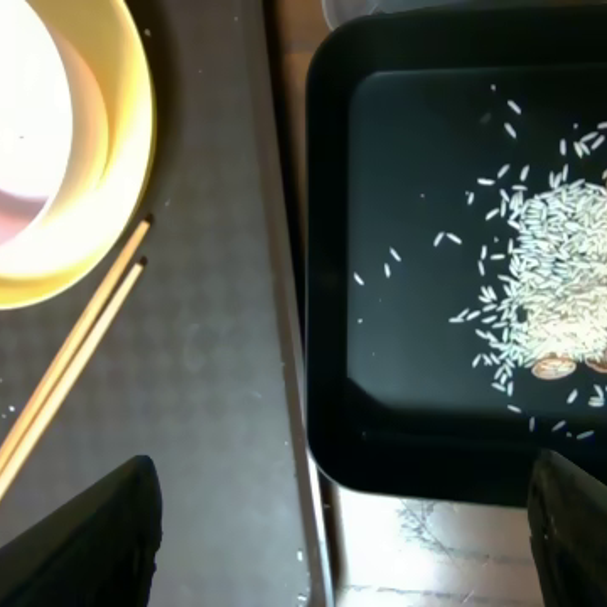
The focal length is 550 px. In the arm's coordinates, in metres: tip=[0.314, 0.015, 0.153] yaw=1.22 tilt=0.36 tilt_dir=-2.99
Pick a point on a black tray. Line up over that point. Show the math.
Black tray: pixel (407, 338)
Where the gripper would land: (399, 338)
Offset right in the picture: about 0.003 m
Offset up in the picture: about 0.000 m
Picture right, in the arm's axes = (cos(yaw), sin(yaw)) = (cos(1.22), sin(1.22)) = (0.344, 0.939)
Picture up, in the arm's axes = (-sin(yaw), cos(yaw)) = (-0.939, 0.344)
Move = offset right * picture right + offset up * picture up = 0.003 * (0.344, 0.939) + 0.000 * (-0.939, 0.344) = (0.001, 0.003) m
New position = tip + move = (0.314, 0.015) + (0.001, 0.003) = (0.315, 0.018) m
Length of the move = sqrt(0.001^2 + 0.003^2) = 0.003 m
Lined up to begin with (within 0.02 m)? 0.003 < 0.02, so yes
